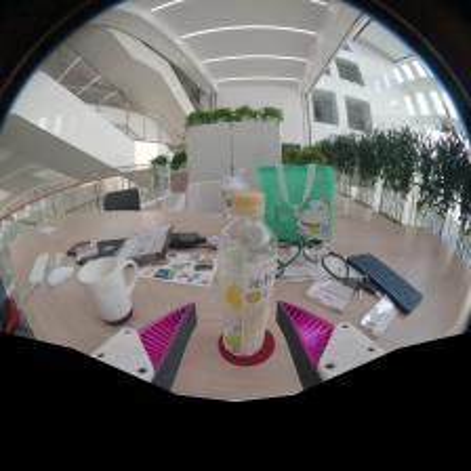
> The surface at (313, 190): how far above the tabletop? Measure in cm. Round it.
18cm
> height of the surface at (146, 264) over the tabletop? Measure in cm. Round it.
0cm
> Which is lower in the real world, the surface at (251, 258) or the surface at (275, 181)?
the surface at (251, 258)
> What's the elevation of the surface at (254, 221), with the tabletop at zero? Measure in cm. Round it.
20cm
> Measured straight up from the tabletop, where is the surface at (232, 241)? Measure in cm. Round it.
18cm
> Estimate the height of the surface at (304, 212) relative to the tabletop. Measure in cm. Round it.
11cm
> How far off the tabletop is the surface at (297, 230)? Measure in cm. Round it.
4cm
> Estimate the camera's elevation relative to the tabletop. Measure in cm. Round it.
25cm
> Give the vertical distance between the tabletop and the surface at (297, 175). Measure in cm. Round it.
22cm
